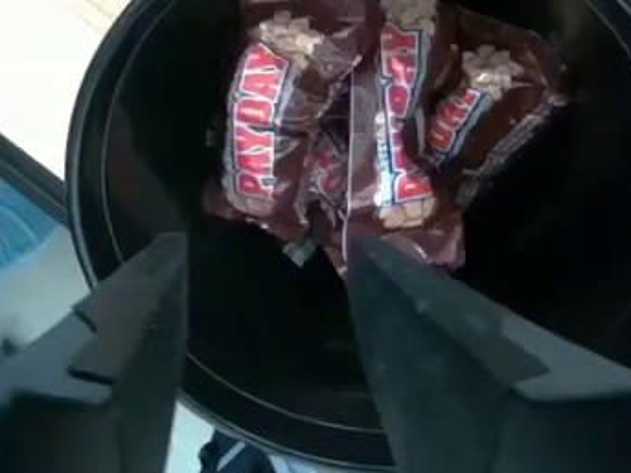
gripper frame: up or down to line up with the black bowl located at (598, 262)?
down

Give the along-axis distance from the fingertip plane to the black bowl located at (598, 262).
4.0 cm

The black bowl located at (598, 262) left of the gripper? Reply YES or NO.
NO

